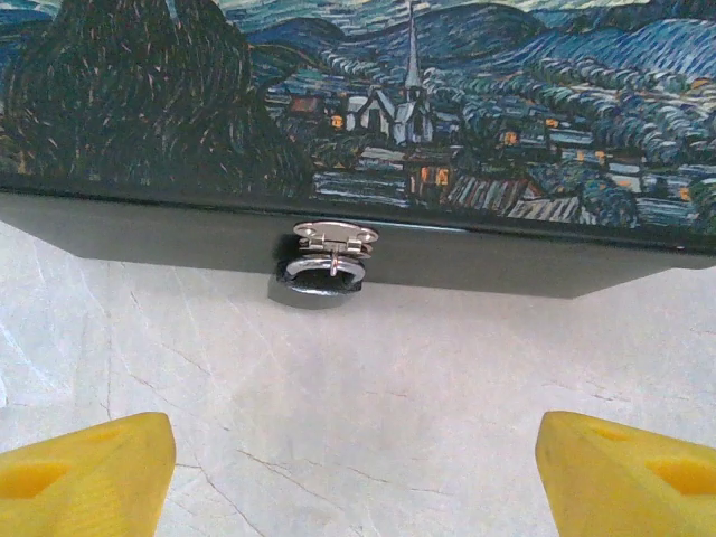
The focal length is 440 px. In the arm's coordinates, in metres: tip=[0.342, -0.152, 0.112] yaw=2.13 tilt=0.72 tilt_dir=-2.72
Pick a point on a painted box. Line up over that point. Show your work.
Painted box: pixel (470, 91)
Going straight down, the gripper lands at: (328, 412)
Error right in the picture ~ 0.035 m
Error up in the picture ~ 0.092 m
Picture right, in the arm's axes = (cos(yaw), sin(yaw)) = (cos(2.13), sin(2.13)) = (-0.531, 0.848)
Picture up, in the arm's axes = (-sin(yaw), cos(yaw)) = (-0.848, -0.531)
Move = error right * picture right + error up * picture up = 0.035 * (-0.531, 0.848) + 0.092 * (-0.848, -0.531) = (-0.097, -0.019) m
Target = tip + move = (0.342, -0.152) + (-0.097, -0.019) = (0.245, -0.171) m
Distance to move = sqrt((-0.097)**2 + (-0.019)**2) = 0.099 m
Lined up before moving (within 0.02 m)? 0.099 >= 0.02, so no
